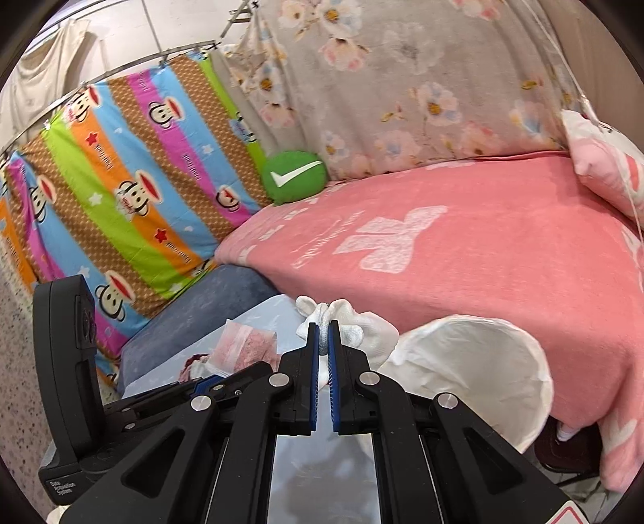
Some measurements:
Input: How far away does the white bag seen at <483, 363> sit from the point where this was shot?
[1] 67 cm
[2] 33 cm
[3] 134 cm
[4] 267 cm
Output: 2
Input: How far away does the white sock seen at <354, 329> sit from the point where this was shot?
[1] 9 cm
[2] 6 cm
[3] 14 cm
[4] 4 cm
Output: 3
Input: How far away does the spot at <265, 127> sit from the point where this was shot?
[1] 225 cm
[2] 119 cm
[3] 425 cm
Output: 2
